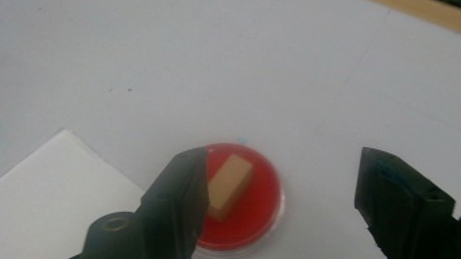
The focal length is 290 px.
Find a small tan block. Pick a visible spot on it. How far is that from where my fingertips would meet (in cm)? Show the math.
Where the fingertips would meet: at (282, 177), depth ~ 11.2 cm
Small tan block: at (229, 182), depth ~ 16.8 cm
Forward = object depth - fingertip depth = 16.8 - 11.2 = 5.6 cm
Right of the fingertips ~ -2.6 cm
Down from the fingertips ~ 0.6 cm
Straight-line distance = sqrt(forward**2 + right**2 + down**2) = sqrt(5.6**2 + (-2.6)**2 + 0.6**2) = 6.2 cm
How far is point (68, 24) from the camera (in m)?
0.292
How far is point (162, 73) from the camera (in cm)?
26.3
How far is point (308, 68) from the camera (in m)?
0.280
